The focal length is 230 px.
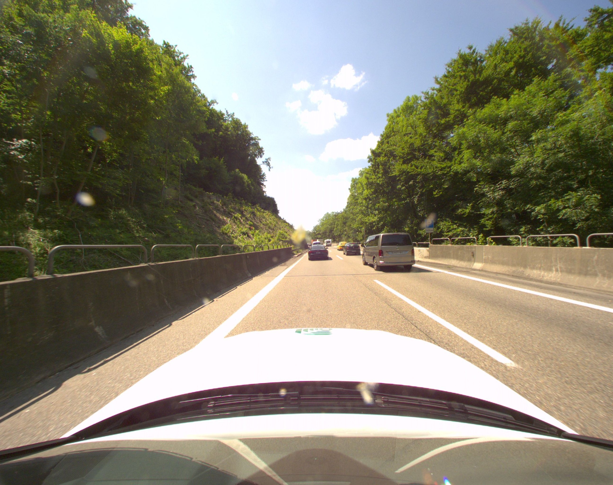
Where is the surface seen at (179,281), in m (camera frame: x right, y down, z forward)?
(-3.26, 0.99, 5.71)

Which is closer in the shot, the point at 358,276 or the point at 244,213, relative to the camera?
the point at 358,276

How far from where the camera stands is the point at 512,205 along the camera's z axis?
13.6 m

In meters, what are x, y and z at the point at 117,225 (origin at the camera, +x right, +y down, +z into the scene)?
(-16.91, -1.37, 20.04)

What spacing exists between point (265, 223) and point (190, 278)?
4157 cm

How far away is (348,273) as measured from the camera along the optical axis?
37.1ft

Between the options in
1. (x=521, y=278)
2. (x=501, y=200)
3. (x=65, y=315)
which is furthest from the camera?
(x=501, y=200)

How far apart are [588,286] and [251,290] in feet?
32.3

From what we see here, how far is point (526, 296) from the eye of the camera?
5998 millimetres

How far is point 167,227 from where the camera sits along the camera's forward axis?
2246 centimetres

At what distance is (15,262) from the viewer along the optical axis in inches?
480

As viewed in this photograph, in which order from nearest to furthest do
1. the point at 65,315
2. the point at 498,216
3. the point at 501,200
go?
the point at 65,315 < the point at 501,200 < the point at 498,216

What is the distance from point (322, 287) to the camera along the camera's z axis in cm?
791

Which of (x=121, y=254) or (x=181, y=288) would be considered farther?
(x=121, y=254)

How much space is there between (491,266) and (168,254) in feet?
71.2

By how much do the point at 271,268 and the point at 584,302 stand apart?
1326 cm

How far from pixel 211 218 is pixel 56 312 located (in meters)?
34.2

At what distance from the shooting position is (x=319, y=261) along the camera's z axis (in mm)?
20230

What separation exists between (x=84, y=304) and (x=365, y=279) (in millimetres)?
8365

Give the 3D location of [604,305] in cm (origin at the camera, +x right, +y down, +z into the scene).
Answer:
(653, 141, 510)

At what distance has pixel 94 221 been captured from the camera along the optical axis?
19.3m

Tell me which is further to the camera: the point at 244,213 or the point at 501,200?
the point at 244,213

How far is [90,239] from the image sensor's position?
16.6 metres
